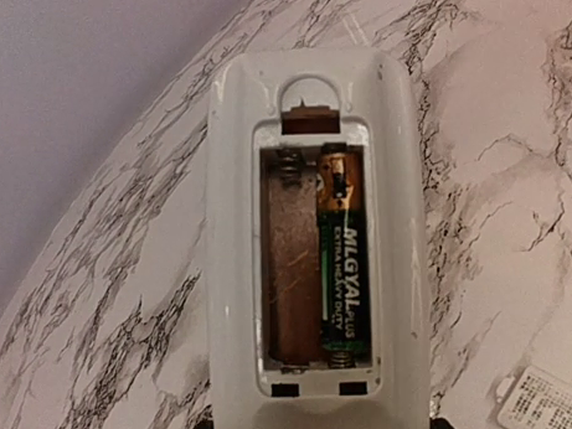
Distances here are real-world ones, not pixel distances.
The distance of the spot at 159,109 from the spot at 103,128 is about 0.097 m.
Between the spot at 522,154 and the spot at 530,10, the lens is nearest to the spot at 522,154.
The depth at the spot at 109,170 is 0.477 m.
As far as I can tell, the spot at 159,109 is 0.503 m from the camera.
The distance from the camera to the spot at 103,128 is 0.533 m.
